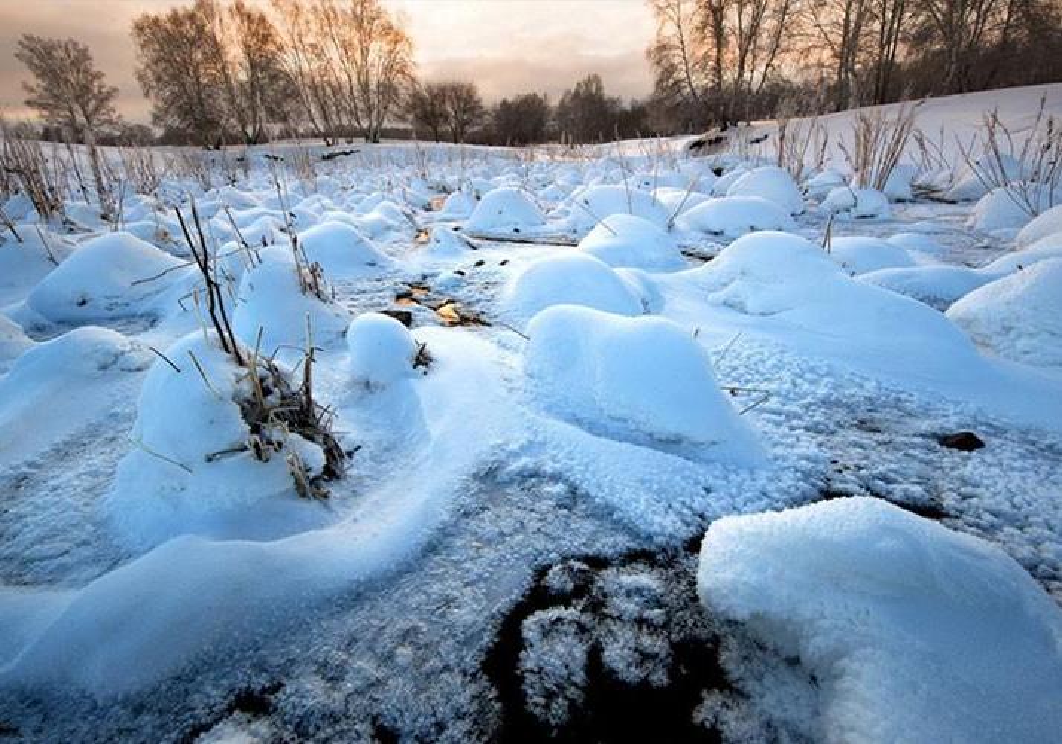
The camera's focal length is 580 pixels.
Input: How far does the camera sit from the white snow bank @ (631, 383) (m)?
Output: ~1.80 meters
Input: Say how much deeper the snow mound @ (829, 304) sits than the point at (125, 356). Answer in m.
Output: ~0.33 meters
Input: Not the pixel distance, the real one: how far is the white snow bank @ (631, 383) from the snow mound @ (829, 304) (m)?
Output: ~1.18 meters
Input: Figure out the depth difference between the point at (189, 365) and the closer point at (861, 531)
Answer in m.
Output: ~0.32 meters
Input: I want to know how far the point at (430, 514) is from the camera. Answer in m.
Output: ~1.48 meters
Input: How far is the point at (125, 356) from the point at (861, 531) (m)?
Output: ~2.38 meters
